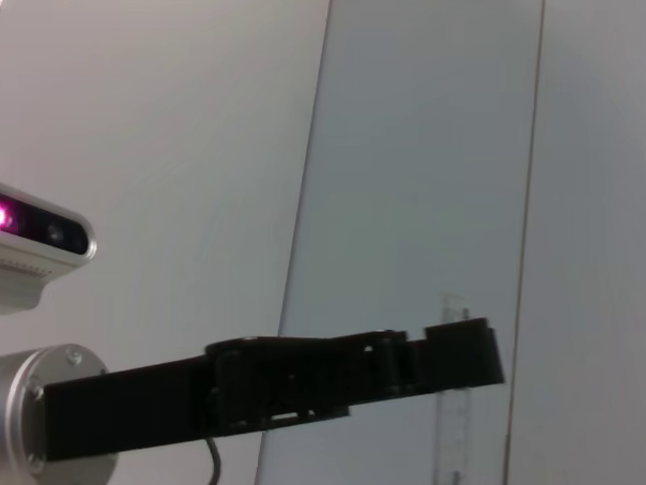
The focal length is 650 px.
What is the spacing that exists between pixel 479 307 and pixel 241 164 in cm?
39.0

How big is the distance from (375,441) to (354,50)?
0.511 meters

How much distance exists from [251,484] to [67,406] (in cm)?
67.2

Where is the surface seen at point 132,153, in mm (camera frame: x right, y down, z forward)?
(-224, -104, 767)

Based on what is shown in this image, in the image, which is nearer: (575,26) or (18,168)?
(575,26)

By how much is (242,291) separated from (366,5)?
41.8 cm

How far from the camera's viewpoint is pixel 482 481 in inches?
22.00

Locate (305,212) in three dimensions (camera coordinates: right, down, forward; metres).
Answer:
(-0.024, -0.041, 0.890)

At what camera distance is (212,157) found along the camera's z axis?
0.827 meters

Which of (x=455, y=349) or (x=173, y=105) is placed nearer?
(x=455, y=349)

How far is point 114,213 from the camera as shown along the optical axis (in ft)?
2.470

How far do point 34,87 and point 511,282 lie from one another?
53.5cm

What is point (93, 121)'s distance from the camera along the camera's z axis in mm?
744

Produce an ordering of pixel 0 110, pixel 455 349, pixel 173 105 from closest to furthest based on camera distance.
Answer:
pixel 455 349, pixel 0 110, pixel 173 105

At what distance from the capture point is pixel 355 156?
32.47 inches

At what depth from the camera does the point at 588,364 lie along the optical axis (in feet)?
1.653

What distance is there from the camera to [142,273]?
2.520 ft

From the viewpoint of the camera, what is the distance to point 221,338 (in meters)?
0.823

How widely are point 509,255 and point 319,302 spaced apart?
0.293 meters

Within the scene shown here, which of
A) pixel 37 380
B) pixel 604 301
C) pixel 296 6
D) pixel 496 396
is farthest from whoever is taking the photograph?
pixel 296 6

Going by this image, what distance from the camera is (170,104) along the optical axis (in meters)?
0.798

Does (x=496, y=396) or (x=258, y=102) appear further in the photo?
(x=258, y=102)

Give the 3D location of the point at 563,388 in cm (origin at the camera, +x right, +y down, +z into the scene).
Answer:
(19.2, 11.6, 51.7)
